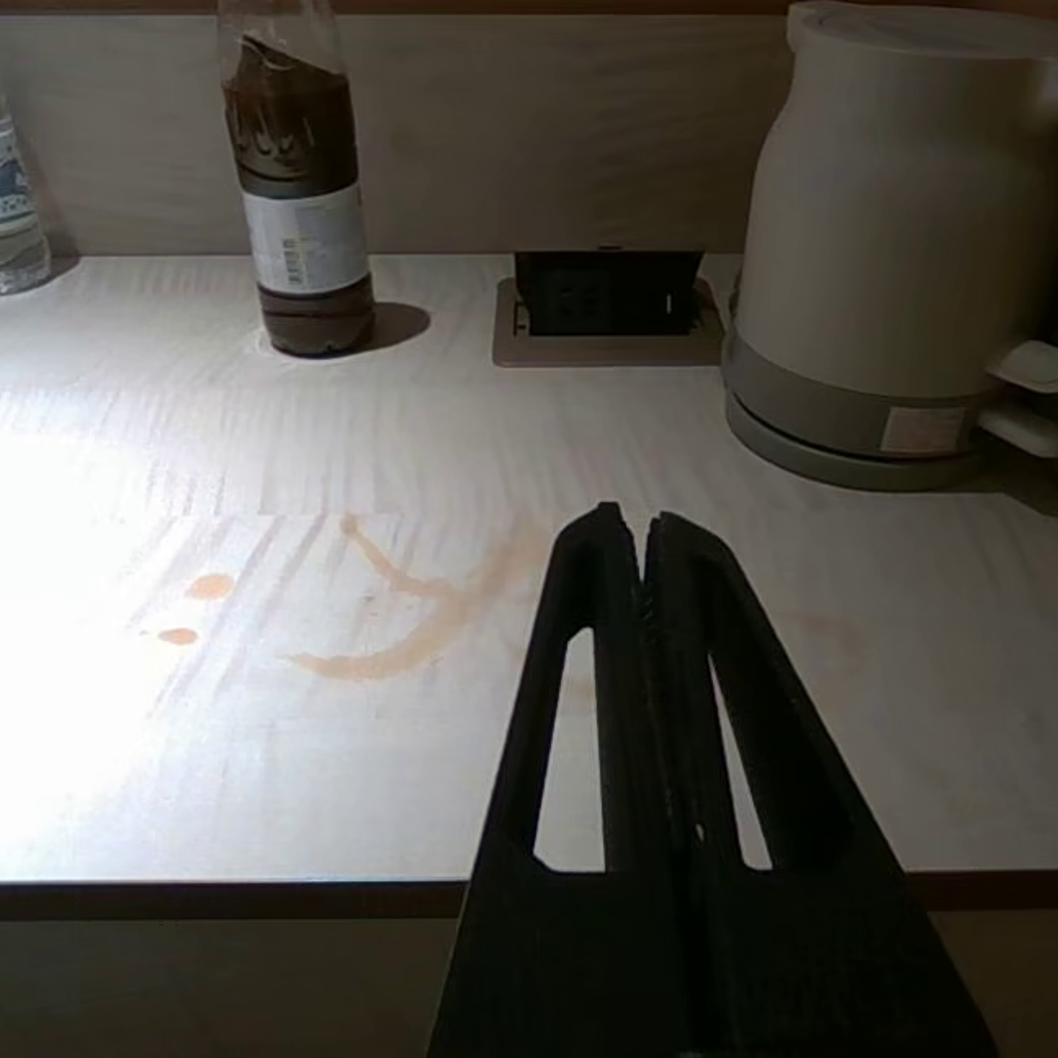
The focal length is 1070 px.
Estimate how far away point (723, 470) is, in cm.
51.4
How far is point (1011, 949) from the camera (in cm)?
35.3
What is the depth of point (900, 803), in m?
0.357
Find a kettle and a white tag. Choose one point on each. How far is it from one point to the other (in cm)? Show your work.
Kettle: at (913, 198), depth ≈ 42.1 cm
White tag: at (309, 255), depth ≈ 56.8 cm
Gap across the image ≈ 27.5 cm
Depth gap = 56.8 - 42.1 = 14.7 cm
Distance = sqrt(gap across the image^2 + depth gap^2) = sqrt(27.5^2 + 14.7^2) = 31.2 cm
